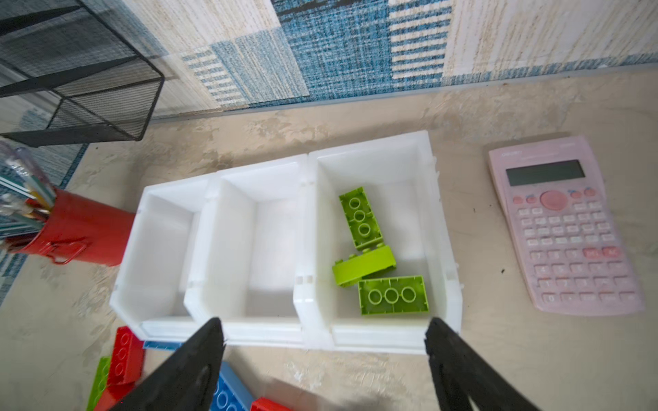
Seen from the wrist camera, the container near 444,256 is offset from the fingertips by 93 millimeters right.
Taken left-right from the claw, the pencil cup is located 347 millimeters left.
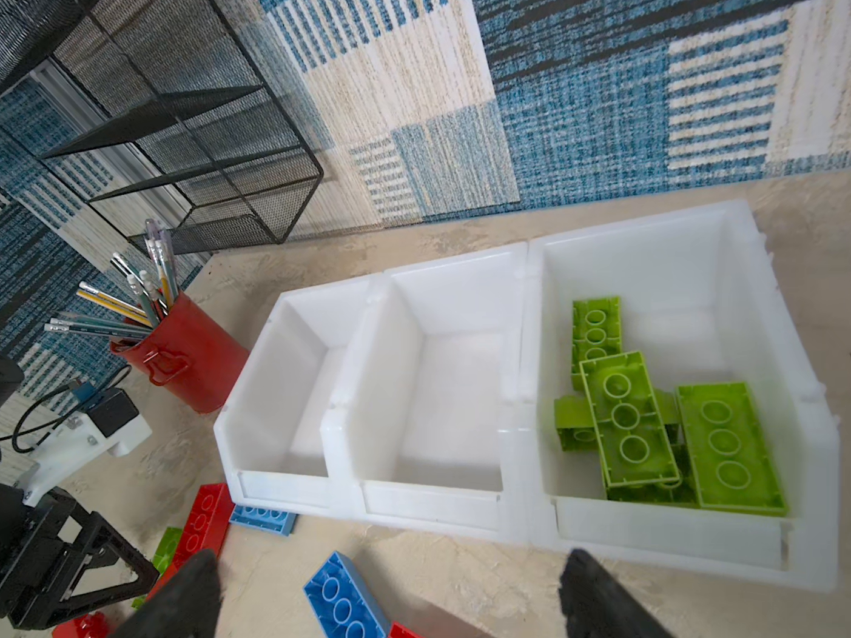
Seen from the wrist camera, the blue lego near 346,614 is offset from the fingertips by 27 millimeters left.
